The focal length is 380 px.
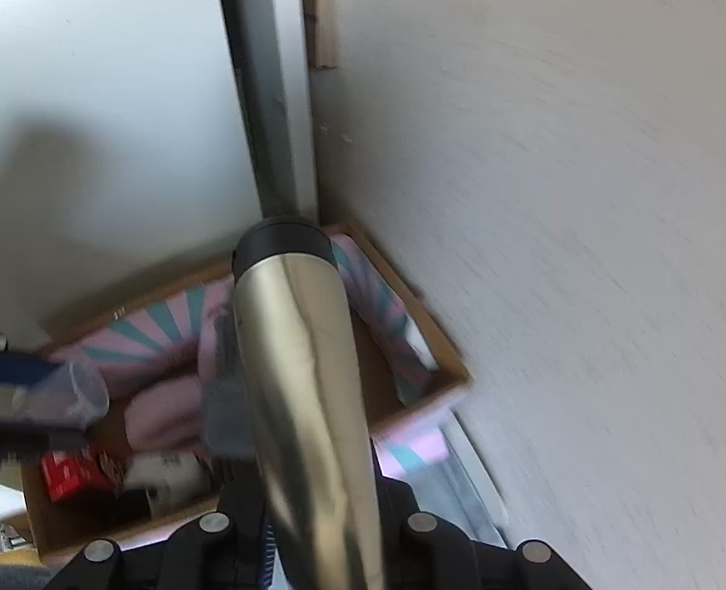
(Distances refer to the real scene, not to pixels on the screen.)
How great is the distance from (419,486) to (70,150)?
0.402 m

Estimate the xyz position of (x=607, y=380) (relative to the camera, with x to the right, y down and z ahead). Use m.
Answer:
(0.114, 0.034, 0.147)

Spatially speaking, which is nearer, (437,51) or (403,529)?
(403,529)

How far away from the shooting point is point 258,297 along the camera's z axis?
0.271 ft

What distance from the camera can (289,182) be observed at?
0.360 metres

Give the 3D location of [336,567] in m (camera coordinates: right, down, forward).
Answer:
(-0.003, 0.050, 0.057)

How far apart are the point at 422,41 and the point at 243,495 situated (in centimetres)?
21.8

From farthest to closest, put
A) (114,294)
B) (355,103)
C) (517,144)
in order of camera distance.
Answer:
(114,294) > (355,103) > (517,144)

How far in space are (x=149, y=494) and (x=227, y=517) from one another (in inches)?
7.29

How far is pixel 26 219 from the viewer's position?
0.229 meters

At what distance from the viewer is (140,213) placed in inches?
12.21

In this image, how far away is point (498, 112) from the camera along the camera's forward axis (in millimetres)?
155

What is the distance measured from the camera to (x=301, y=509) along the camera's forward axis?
63 mm

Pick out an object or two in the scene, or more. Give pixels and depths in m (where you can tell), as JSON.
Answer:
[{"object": "box", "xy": [442, 363], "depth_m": 0.251}, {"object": "cup", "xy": [65, 392]}, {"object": "grey post", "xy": [263, 85], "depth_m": 0.306}, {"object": "silver metal bottle", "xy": [306, 400], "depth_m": 0.072}]

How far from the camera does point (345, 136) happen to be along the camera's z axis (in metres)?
0.294

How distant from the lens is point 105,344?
24.6cm

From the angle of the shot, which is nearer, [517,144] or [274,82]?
[517,144]

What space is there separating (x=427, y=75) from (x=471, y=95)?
0.113 ft
